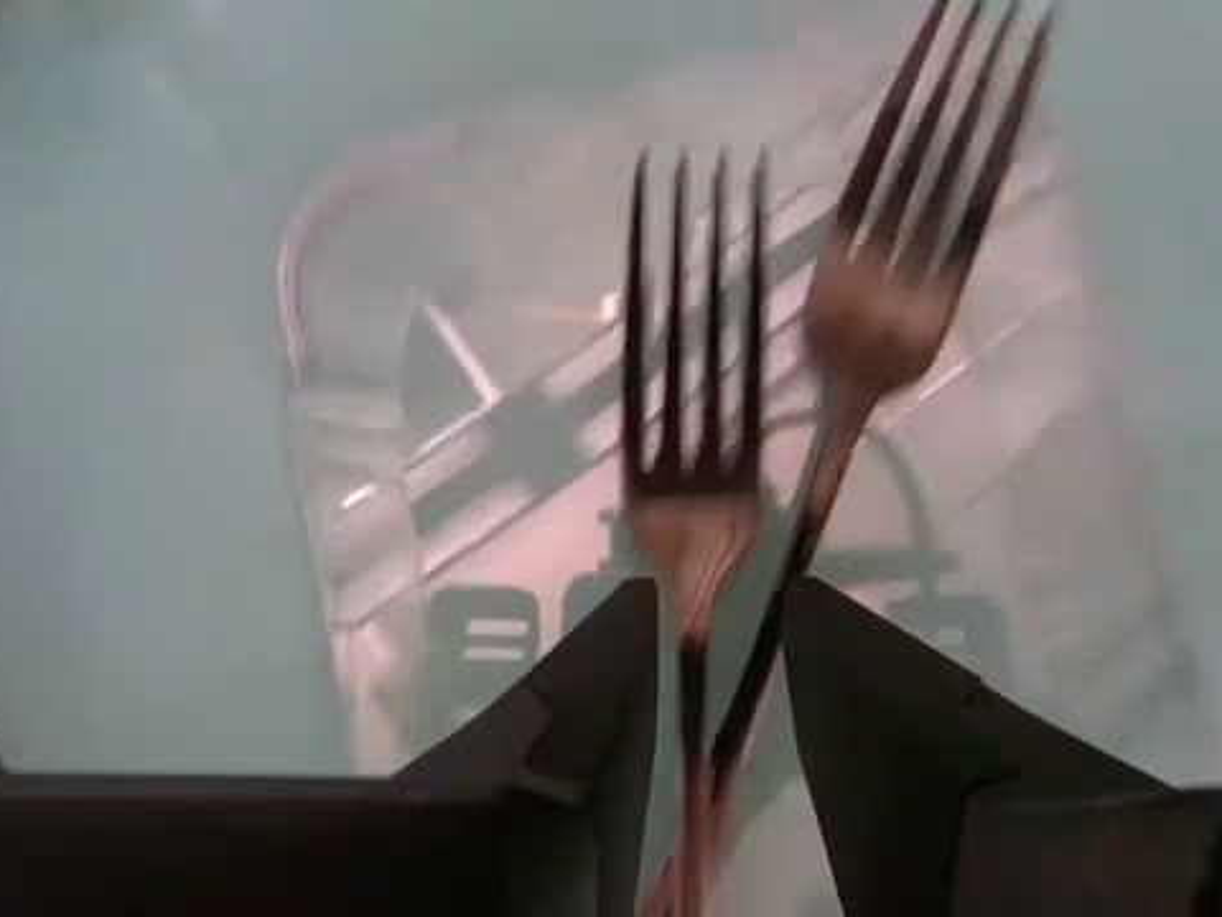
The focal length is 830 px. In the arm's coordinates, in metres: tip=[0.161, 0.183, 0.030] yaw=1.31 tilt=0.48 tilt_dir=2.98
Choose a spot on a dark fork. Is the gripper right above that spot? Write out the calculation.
Dark fork: pixel (693, 492)
Spot straight below the gripper: (711, 603)
Gap right in the image ≈ -0.002 m
Gap up in the image ≈ 0.019 m
Image right, in the arm's axes = (cos(yaw), sin(yaw)) = (cos(1.31), sin(1.31)) = (0.258, 0.966)
Image up, in the arm's axes = (-sin(yaw), cos(yaw)) = (-0.966, 0.258)
Move = gap right × image right + gap up × image up = -0.002 × (0.258, 0.966) + 0.019 × (-0.966, 0.258) = (-0.019, 0.003) m
Goal = tip + move = (0.161, 0.183) + (-0.019, 0.003) = (0.142, 0.186) m
Length of the move = √((-0.019)² + 0.003²) = 0.019 m
Lined up (within 0.02 m)? 0.019 < 0.02, so yes
